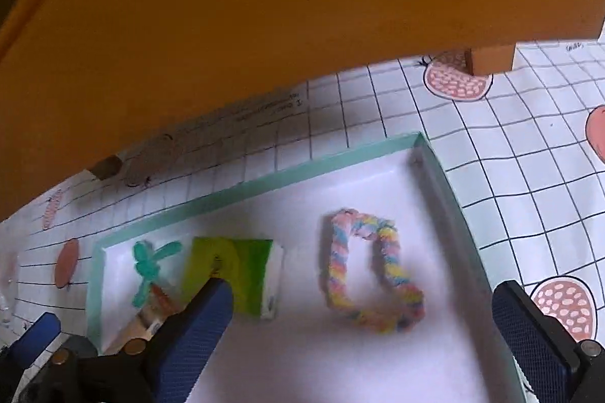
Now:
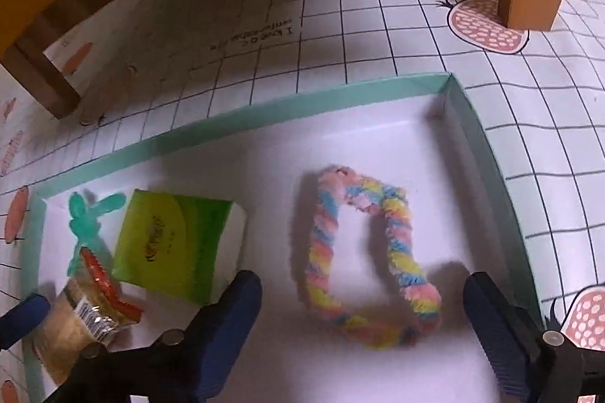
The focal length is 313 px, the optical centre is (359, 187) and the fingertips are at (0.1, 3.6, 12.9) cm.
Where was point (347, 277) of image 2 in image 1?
[358, 285]
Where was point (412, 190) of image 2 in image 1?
[400, 220]
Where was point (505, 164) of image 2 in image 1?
[463, 195]
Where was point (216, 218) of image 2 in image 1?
[262, 253]
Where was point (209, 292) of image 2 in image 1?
[260, 306]
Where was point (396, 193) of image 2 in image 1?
[387, 224]
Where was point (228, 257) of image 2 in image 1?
[272, 280]
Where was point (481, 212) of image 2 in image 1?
[452, 231]
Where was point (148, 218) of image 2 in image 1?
[211, 257]
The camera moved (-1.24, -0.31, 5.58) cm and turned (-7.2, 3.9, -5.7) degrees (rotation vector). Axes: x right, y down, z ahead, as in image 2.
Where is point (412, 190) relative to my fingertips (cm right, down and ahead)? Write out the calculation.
In image 1: (400, 220)
Lens distortion: small
Without the rotation = (400, 220) rotated by (7.2, -3.9, 5.7) degrees = (377, 183)
Parallax in x = 377 - 412 = -35 px
Pixels from centre = 377 - 359 = 18 px
Depth = (focal length × move right - pixels from centre × move ahead) / parallax = (313 × (-1.24) - 18 × 5.58) / (-35) = (-388.12 - 100.44) / (-35) = -488.56 / (-35) = 14.0 cm
Right of the camera = (x - centre x) × depth / focal length = (412 - 359) × 14.0 / 313 = 2.4 cm
Down from the camera = (y - centre y) × depth / focal length = (190 - 187) × 14.0 / 313 = 0.1 cm
Offset = (right, down, depth) - fingertips = (2.4, 0.1, 14.0) - (0.1, 3.6, 12.9) = (2.3, -3.5, 1.1) cm
Between the fingers? no
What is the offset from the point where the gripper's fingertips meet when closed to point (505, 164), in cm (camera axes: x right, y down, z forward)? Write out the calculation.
In image 1: (463, 195)
Lens distortion: too large to triangulate
Depth by eye ≈ 14.2 cm
Right of the camera ≈ 7.2 cm
Down from the camera ≈ -1.2 cm
Offset = (right, down, depth) - fingertips = (7.2, -1.2, 14.2) - (0.1, 3.6, 12.9) = (7.1, -4.8, 1.3) cm
Between the fingers? no
